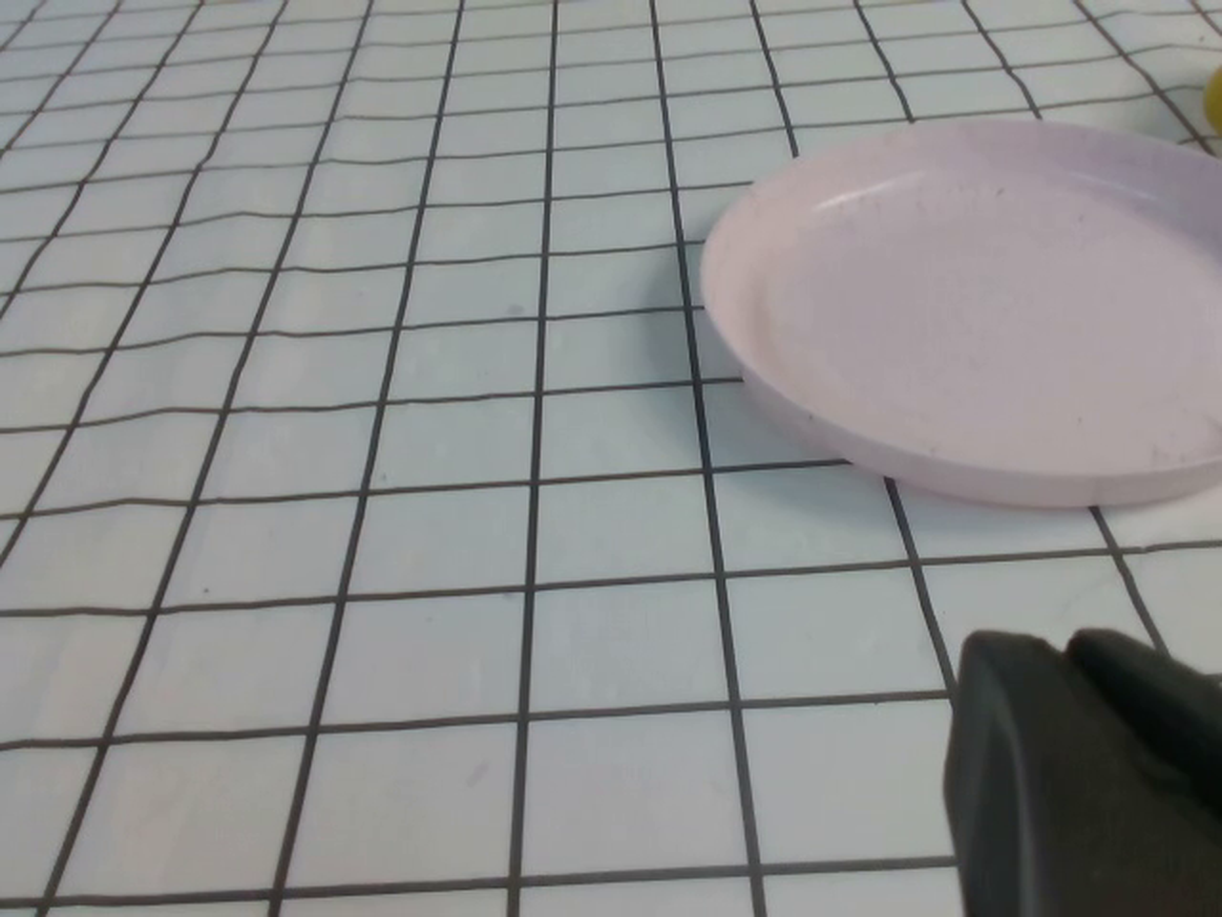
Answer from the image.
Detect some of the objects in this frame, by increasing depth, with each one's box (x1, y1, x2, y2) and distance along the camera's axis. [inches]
- pink plate: [703, 120, 1222, 506], 14.1 in
- yellow object: [1203, 67, 1222, 134], 16.6 in

